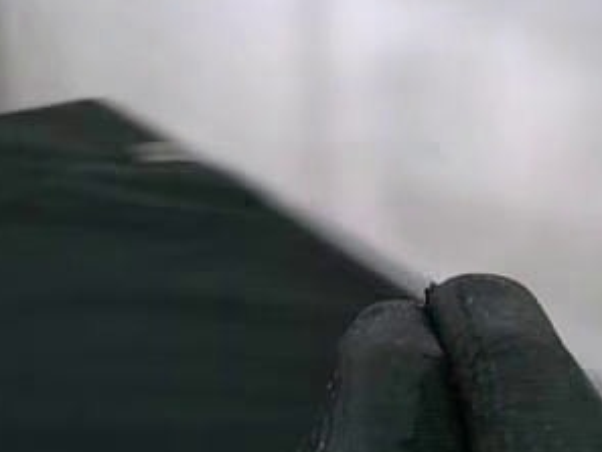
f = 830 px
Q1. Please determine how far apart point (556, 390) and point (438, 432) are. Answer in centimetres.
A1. 1.1 cm

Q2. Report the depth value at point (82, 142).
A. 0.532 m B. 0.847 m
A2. B. 0.847 m

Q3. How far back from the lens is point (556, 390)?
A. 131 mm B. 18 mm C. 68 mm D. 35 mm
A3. C. 68 mm

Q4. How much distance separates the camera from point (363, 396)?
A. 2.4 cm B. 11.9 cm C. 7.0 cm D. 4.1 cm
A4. C. 7.0 cm

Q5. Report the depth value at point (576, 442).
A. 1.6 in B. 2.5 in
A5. B. 2.5 in

